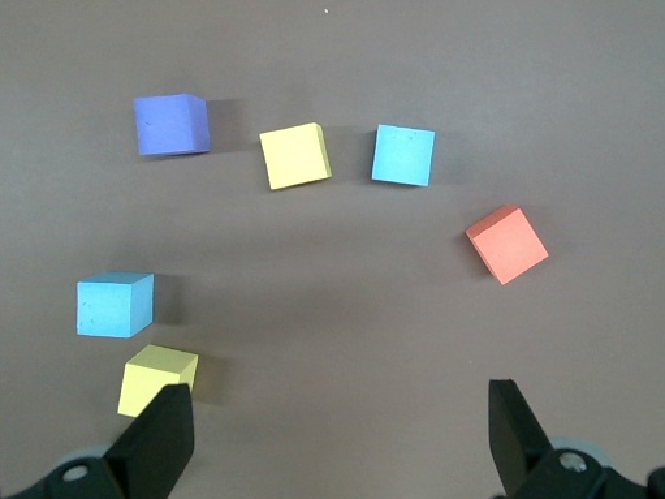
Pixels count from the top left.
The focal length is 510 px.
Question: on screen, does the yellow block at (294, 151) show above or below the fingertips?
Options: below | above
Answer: above

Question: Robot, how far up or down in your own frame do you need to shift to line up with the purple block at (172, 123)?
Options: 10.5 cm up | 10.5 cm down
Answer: 10.5 cm up

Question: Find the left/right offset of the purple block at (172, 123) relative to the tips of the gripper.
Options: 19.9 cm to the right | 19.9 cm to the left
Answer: 19.9 cm to the left

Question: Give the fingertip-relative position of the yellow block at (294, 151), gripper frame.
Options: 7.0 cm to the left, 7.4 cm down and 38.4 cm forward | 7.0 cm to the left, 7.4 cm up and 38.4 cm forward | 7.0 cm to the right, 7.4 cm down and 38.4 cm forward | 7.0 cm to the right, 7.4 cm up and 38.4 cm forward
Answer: 7.0 cm to the left, 7.4 cm up and 38.4 cm forward

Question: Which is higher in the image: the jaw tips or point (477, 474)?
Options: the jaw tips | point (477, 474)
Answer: the jaw tips

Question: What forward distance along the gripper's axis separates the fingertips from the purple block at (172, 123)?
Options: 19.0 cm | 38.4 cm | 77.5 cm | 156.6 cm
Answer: 38.4 cm

